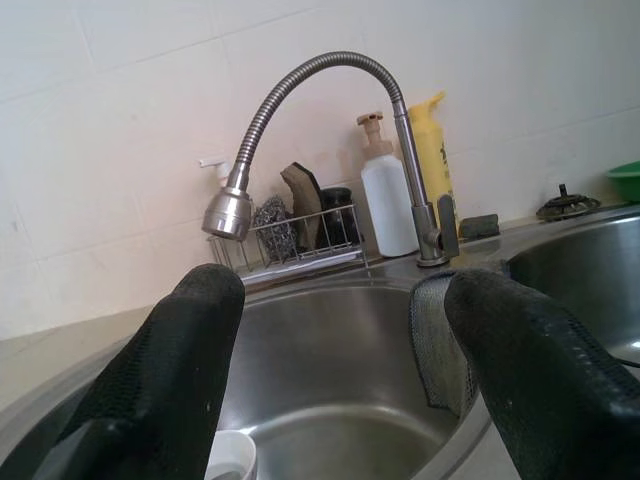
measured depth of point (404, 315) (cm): 43.5
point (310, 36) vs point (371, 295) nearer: point (371, 295)
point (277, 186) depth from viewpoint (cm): 58.4
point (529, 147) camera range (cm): 55.9
